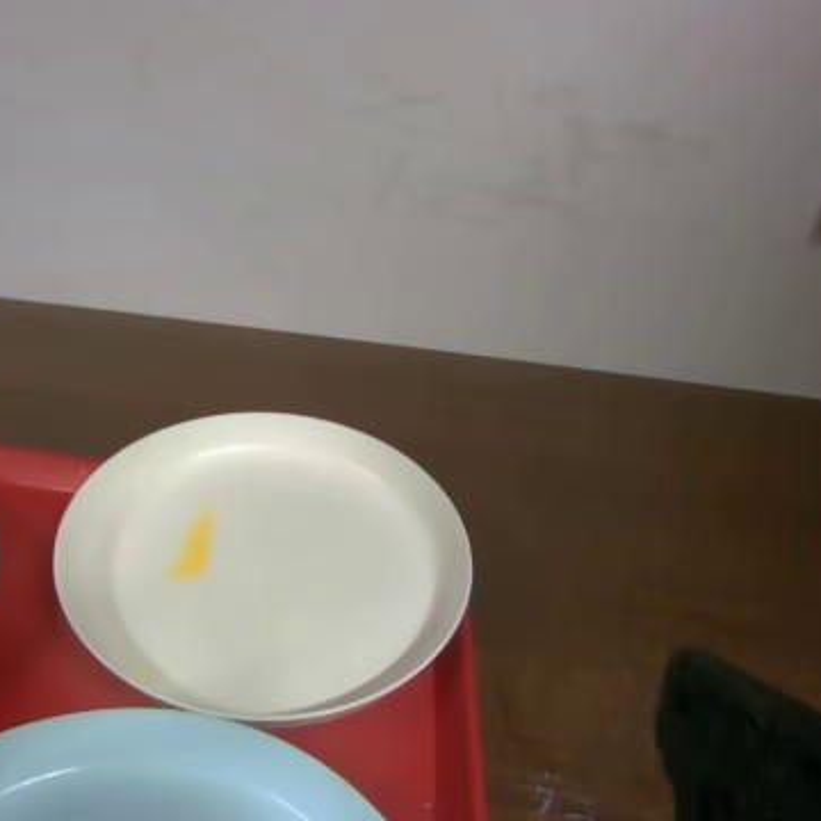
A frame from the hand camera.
From the viewpoint of this photo, the white plate at pixel (270, 639) is 32 centimetres away.
Seen from the wrist camera, the tray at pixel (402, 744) is offset from the fingertips by 4 centimetres to the right.
Relative to my fingers, the white plate at pixel (270, 639) is on my left.
